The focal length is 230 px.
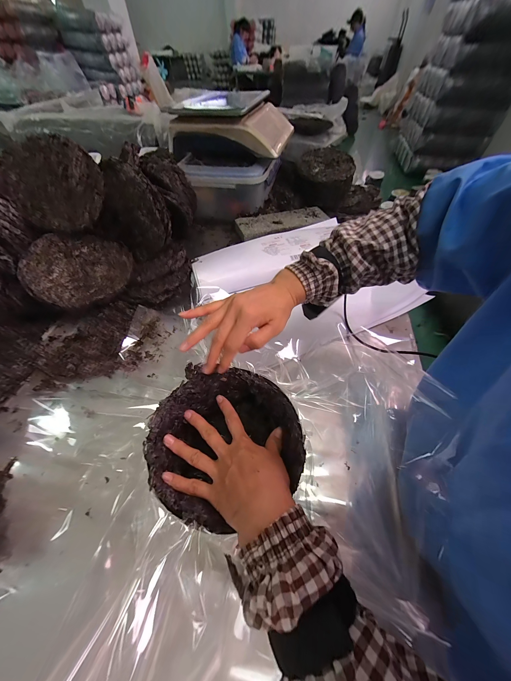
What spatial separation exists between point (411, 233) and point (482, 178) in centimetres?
7.8

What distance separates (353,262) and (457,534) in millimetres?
283

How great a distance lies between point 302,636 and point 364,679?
0.123 feet

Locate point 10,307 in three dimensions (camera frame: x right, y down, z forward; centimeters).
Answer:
(-51.0, -6.8, 48.7)

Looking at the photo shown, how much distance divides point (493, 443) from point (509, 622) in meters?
0.096

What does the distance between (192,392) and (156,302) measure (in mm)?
320

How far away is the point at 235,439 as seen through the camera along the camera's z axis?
0.285 m

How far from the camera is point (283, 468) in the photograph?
0.245m

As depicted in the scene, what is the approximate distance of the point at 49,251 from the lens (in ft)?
1.659

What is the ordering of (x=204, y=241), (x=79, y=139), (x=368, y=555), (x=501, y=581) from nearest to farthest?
(x=501, y=581) < (x=368, y=555) < (x=204, y=241) < (x=79, y=139)

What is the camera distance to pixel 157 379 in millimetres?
400

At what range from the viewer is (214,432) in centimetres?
30.3

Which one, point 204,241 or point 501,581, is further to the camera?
point 204,241

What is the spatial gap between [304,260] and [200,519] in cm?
33.2

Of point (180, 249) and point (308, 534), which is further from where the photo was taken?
point (180, 249)

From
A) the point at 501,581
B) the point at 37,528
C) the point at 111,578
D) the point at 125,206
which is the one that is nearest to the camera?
the point at 501,581

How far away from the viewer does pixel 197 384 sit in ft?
1.060

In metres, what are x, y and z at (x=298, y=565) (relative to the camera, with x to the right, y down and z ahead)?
(0.030, 0.159, 0.166)

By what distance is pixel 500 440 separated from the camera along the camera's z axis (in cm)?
15.9

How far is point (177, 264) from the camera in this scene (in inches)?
22.92

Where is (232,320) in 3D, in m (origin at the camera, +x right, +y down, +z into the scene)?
(-0.028, -0.025, 0.292)

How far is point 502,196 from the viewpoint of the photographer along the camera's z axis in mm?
211

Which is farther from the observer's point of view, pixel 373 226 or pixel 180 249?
pixel 180 249
